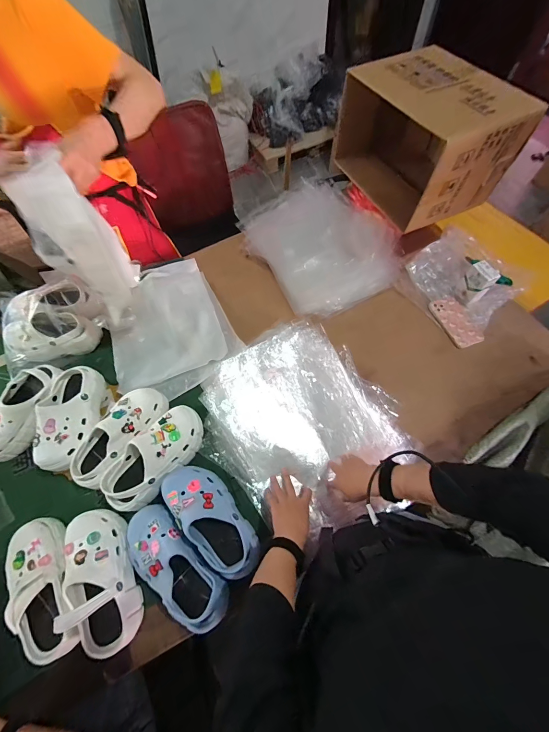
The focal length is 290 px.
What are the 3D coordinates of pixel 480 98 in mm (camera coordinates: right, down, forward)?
(445, -578, 638)

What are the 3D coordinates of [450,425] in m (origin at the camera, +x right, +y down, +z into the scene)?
(0.426, 0.145, 0.714)

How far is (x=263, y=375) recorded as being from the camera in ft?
2.348

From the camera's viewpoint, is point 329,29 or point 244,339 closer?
point 244,339

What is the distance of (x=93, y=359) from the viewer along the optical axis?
81.0cm

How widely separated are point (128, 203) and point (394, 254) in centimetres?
77.9

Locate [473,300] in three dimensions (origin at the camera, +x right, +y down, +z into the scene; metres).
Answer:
(0.545, -0.181, 0.808)

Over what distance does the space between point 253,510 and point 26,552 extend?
0.443 m

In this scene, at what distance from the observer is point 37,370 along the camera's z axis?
0.731m

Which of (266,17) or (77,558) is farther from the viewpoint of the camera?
(266,17)

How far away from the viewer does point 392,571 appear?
0.373m

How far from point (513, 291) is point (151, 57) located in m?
1.875

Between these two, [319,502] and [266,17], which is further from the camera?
[266,17]

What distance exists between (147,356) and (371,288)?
2.166ft

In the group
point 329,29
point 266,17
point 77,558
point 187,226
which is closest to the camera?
point 77,558

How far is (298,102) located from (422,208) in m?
1.712

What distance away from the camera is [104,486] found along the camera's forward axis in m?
0.613

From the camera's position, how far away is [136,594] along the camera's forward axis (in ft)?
1.854

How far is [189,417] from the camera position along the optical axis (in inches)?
26.48

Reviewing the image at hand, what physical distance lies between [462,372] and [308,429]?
1.413ft

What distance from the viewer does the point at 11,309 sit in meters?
0.806

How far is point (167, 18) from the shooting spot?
1.546 meters

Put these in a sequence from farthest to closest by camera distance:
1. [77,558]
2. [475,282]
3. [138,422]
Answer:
[475,282], [138,422], [77,558]
